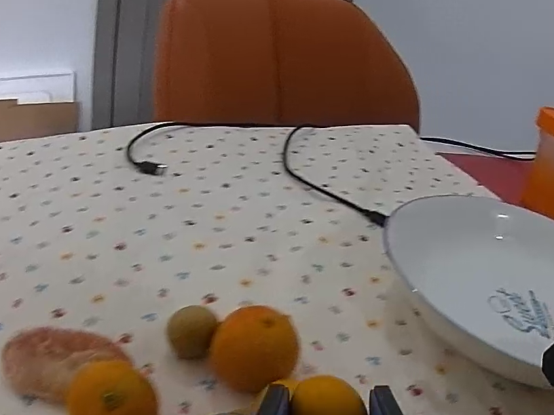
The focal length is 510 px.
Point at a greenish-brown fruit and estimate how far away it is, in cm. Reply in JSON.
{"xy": [192, 331], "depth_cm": 24.0}
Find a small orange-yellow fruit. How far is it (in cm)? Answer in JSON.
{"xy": [330, 411], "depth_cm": 14.3}
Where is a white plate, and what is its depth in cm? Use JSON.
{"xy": [445, 239], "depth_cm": 36.8}
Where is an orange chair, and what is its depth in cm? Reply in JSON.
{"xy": [280, 62], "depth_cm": 70.6}
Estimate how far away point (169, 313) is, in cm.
27.2
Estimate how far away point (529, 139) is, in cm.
108.2
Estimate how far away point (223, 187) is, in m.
0.41
